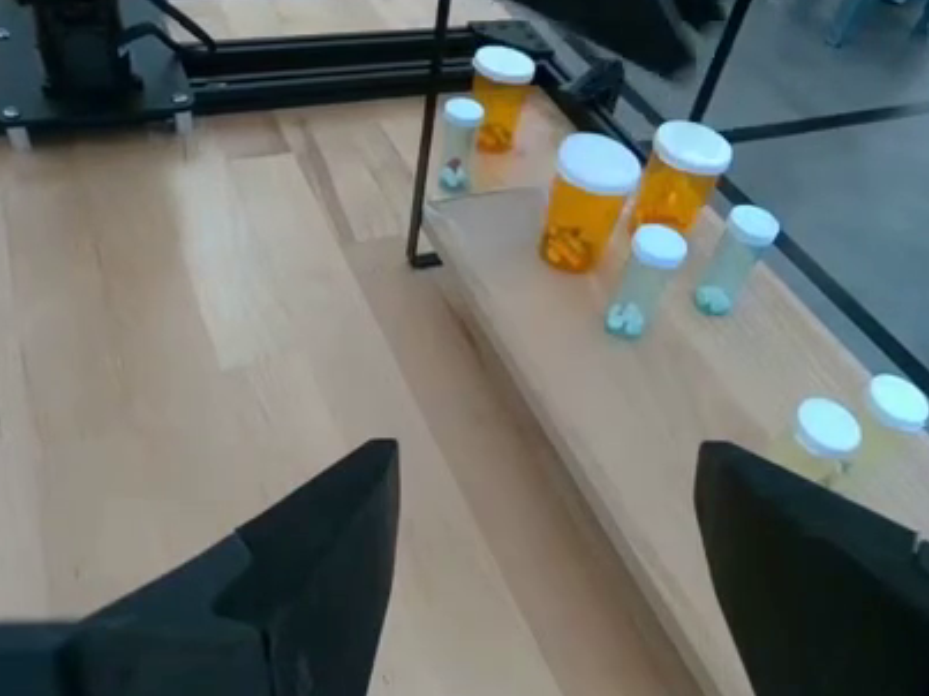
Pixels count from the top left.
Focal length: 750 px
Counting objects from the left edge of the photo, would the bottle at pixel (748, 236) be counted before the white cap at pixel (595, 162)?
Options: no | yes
no
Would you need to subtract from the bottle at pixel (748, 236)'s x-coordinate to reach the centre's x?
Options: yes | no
yes
